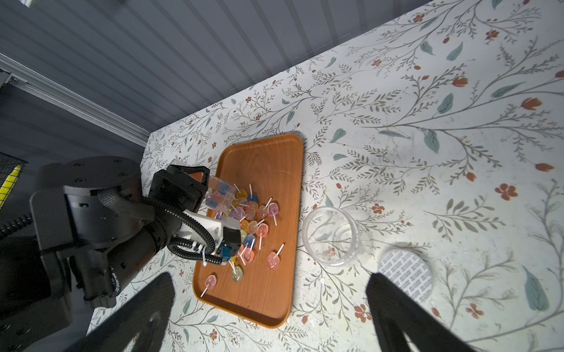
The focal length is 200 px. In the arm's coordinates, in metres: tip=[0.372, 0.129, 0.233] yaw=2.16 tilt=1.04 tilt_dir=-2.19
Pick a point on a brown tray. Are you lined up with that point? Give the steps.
Brown tray: at (263, 163)
Going straight down, the gripper lands at: (357, 283)
Offset right in the image ≈ -0.146 m
Offset up in the image ≈ 0.205 m
Image right, in the arm's axes = (cos(yaw), sin(yaw)) = (cos(2.16), sin(2.16)) = (-0.556, 0.831)
Image up, in the arm's axes = (-sin(yaw), cos(yaw)) = (-0.831, -0.556)
Move = offset right * image right + offset up * image up = -0.146 * (-0.556, 0.831) + 0.205 * (-0.831, -0.556) = (-0.089, -0.235) m
Goal = tip + move = (0.372, 0.129) + (-0.089, -0.235) = (0.283, -0.106) m
Length of the move = sqrt((-0.089)^2 + (-0.235)^2) = 0.251 m
Lined up (within 0.02 m)? 0.251 >= 0.02, so no
